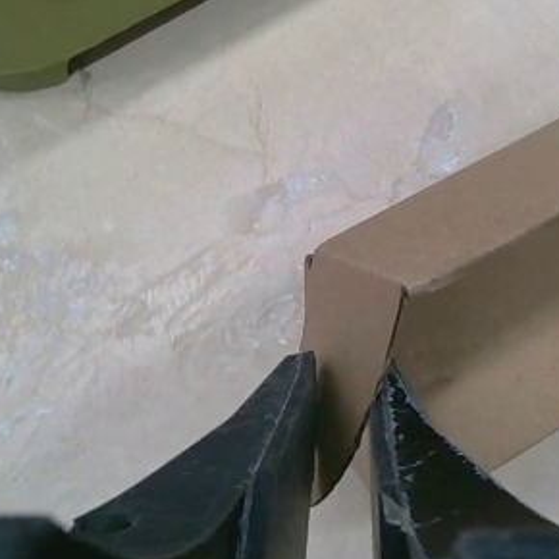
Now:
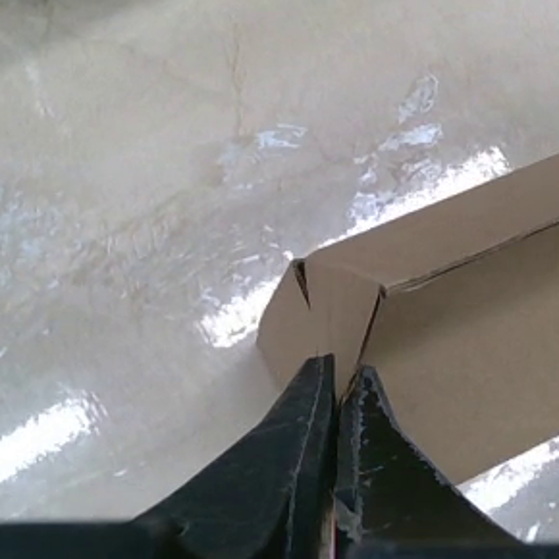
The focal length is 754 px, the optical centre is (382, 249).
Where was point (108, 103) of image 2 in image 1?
[143, 169]
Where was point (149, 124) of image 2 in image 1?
[182, 183]
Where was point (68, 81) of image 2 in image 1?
[106, 154]
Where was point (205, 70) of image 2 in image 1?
[231, 130]
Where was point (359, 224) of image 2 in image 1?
hidden
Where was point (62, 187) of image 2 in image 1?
[104, 249]
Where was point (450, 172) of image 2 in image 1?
hidden
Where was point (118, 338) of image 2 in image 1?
[161, 386]
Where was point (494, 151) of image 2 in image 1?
hidden
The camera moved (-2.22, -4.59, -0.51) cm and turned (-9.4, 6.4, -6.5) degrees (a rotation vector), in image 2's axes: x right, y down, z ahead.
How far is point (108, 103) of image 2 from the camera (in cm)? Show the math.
Same point in image 1: (143, 169)
Lens distortion: small
Corrected for the turn = (143, 169) rotated by (9.4, -6.4, 6.5) degrees = (55, 0)
Disparity in y = 0 - 103 = -103 px
Pixels from centre = 0 - 249 = -249 px
Depth = (focal length × move down - pixels from centre × move ahead) / disparity = (754 × (-4.59) - (-249) × (-0.51)) / (-103) = (-3460.86 - 126.99) / (-103) = -3587.85 / (-103) = 34.8 cm
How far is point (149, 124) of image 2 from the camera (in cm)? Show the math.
Same point in image 1: (182, 183)
Lens distortion: small
Corrected for the turn = (182, 183) rotated by (9.4, -6.4, 6.5) degrees = (98, 21)
Disparity in y = 21 - 124 = -103 px
Pixels from centre = 21 - 249 = -228 px
Depth = (focal length × move down - pixels from centre × move ahead) / disparity = (754 × (-4.59) - (-228) × (-0.51)) / (-103) = (-3460.86 - 116.28) / (-103) = -3577.14 / (-103) = 34.7 cm
